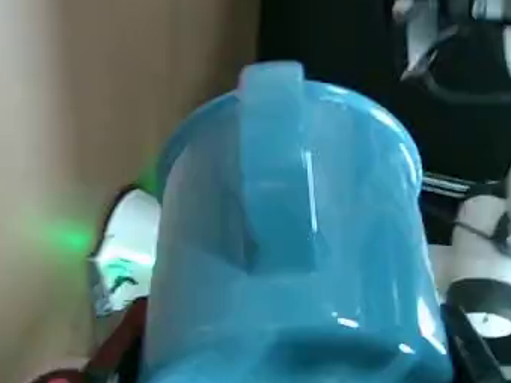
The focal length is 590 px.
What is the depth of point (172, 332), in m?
0.113
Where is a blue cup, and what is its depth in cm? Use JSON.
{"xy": [287, 272], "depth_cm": 11.3}
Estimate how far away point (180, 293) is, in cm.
11.9
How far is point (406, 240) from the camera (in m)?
0.131
